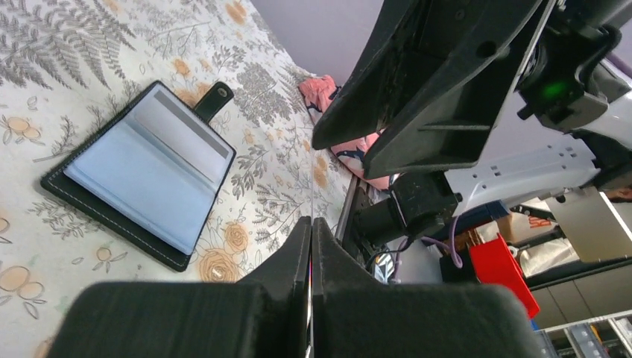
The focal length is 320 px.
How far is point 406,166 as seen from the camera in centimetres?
16.3

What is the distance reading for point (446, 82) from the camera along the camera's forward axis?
149 mm

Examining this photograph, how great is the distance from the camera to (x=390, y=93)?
0.635 ft

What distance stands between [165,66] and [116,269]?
8.68 inches

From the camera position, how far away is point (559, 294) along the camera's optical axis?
3.640 metres

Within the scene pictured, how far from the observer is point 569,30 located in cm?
22.1

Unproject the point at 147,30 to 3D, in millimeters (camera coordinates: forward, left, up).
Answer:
(332, 178, 158)

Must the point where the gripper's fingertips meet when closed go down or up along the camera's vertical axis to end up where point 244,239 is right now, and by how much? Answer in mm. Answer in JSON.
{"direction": "down", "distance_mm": 35}

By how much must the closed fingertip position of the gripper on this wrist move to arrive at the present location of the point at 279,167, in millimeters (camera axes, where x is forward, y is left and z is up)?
(267, 47, 38)

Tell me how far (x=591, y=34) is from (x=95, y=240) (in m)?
0.359

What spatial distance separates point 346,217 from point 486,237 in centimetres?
50.1

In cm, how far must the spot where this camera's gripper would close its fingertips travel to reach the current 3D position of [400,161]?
5.3

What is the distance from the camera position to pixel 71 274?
0.589ft

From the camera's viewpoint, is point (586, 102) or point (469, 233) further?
point (469, 233)

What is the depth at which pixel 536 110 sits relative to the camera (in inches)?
10.39

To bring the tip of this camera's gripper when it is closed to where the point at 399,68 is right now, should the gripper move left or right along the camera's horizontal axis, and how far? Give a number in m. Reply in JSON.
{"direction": "right", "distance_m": 0.050}

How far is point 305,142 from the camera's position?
20.29 inches

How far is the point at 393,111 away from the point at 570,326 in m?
4.159

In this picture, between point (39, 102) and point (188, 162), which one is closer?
point (39, 102)

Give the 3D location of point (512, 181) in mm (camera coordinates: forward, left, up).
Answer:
(423, -259, 1)

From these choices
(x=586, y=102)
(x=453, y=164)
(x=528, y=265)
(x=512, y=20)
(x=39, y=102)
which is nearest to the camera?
(x=512, y=20)

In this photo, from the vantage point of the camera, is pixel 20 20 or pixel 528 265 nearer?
pixel 20 20

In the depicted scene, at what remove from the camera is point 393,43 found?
0.580 ft

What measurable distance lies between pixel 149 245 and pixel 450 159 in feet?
0.661

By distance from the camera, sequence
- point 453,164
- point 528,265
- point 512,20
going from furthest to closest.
point 528,265, point 453,164, point 512,20

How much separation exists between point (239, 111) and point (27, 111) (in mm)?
222

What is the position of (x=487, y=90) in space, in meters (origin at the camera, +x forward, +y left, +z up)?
(0.172, -0.092, 0.050)
